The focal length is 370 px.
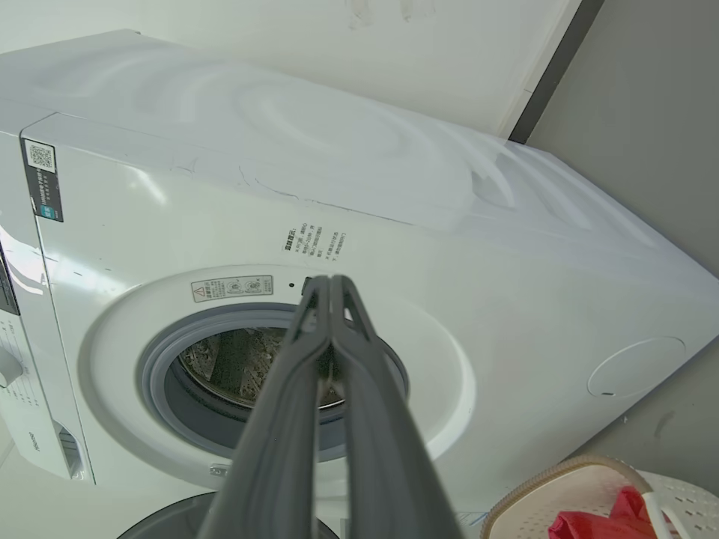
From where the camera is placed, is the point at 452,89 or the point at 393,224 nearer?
the point at 393,224

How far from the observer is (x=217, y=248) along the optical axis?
0.303 metres

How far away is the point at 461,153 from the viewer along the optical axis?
588 millimetres

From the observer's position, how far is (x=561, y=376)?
0.455 metres

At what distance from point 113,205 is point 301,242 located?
0.493ft

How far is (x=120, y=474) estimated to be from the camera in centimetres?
54.2

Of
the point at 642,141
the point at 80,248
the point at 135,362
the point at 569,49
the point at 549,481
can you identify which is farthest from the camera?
the point at 569,49

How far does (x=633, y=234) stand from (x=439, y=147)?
0.925 feet

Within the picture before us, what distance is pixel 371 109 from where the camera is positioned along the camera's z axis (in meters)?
0.640

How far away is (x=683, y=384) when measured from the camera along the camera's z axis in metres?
0.481

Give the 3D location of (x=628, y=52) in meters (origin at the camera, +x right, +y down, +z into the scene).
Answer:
(0.472, -0.382, 0.668)

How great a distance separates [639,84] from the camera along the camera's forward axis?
63.6 centimetres

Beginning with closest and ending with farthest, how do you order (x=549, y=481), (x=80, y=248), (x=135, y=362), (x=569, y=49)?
(x=80, y=248)
(x=135, y=362)
(x=549, y=481)
(x=569, y=49)

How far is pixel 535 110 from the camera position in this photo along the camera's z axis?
2.856 ft

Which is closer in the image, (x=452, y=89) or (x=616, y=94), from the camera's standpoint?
(x=616, y=94)

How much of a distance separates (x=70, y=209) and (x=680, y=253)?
690 mm

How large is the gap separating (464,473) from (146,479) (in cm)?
50.0

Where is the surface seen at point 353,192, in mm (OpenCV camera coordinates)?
(-6, -67, 324)

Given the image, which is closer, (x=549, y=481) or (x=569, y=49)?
(x=549, y=481)

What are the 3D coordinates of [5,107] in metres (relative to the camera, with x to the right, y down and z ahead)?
(-0.274, -0.126, 0.254)

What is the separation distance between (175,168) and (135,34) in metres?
0.529

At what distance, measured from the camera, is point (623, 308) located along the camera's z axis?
15.54 inches

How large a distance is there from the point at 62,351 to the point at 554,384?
564mm
